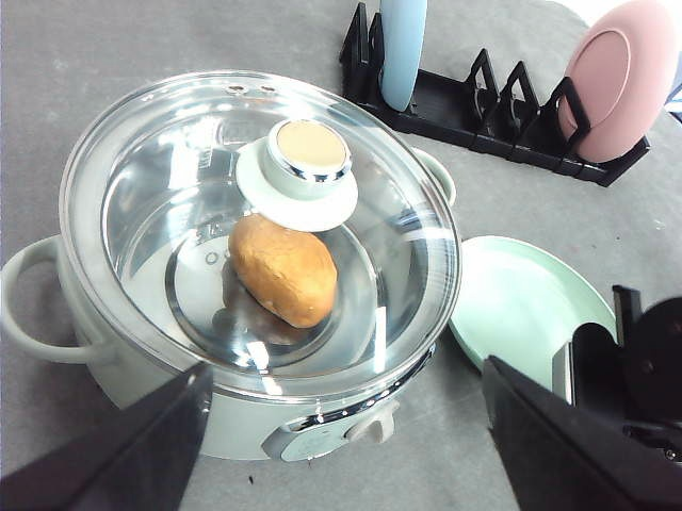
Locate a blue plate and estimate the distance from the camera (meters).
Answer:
(404, 48), 0.492 meters

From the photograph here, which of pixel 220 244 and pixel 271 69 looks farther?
pixel 271 69

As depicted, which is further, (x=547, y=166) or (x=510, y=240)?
(x=547, y=166)

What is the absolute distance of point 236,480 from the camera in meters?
0.338

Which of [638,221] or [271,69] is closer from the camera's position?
[271,69]

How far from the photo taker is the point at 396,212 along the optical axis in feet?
1.253

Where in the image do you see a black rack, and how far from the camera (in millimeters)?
[480,112], 658 millimeters

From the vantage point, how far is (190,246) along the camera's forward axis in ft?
1.240

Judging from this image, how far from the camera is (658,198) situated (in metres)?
0.745

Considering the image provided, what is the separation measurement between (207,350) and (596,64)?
606mm

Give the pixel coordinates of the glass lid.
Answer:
(268, 224)

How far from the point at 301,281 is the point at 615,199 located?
0.566 m

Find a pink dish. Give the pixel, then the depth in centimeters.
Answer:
(618, 75), 59.6 centimeters

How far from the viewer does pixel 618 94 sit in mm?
598

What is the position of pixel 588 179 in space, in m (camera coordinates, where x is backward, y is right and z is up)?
(-0.701, 0.337, 0.109)

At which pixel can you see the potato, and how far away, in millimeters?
(282, 269), 326 millimeters

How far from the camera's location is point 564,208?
2.128 feet

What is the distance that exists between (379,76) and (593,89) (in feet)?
0.969

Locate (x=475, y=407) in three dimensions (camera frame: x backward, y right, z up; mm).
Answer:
(-437, 109, -137)

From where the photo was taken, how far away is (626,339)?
285mm

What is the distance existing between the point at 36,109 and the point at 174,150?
21.5 centimetres

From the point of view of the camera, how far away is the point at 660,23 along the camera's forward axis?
546 mm
